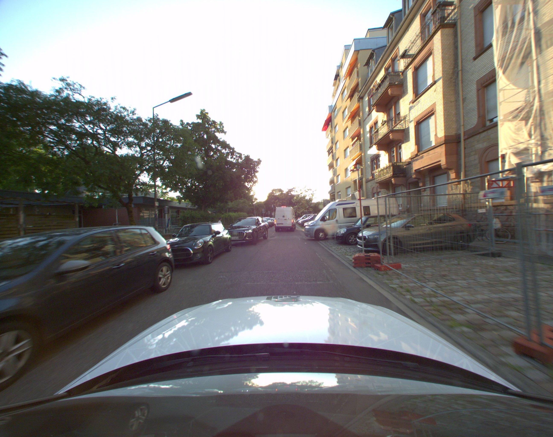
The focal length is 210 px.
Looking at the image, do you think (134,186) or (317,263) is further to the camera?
(134,186)

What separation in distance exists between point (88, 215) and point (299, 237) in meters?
21.4

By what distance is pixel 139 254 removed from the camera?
3789 millimetres

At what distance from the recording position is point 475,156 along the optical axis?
970cm

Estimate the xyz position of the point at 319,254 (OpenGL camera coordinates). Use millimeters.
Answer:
(1508, -1431, -7977)

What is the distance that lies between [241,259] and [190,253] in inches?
69.4

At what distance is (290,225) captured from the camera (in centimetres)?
2109

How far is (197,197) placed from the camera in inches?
877

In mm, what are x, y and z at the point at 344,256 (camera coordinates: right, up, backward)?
(2323, -1413, -7495)

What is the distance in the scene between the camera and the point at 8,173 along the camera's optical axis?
8909 millimetres

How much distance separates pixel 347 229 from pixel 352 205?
3.21m

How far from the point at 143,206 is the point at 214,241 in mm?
18666

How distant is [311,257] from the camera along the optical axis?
24.8ft

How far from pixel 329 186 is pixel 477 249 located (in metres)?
35.7

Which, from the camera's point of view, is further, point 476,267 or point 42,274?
point 476,267

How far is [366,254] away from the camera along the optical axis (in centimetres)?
612

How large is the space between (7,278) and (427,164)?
1554cm

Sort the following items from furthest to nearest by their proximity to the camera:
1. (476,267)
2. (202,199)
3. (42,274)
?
(202,199) → (476,267) → (42,274)

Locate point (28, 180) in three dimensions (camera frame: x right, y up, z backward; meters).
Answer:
(-11.23, 1.61, -9.21)

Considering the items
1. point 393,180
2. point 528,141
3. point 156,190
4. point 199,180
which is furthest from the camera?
point 199,180

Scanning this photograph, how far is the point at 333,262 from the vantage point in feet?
21.6

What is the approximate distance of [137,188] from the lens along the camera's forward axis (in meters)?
9.57

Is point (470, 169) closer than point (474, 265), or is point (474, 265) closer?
point (474, 265)
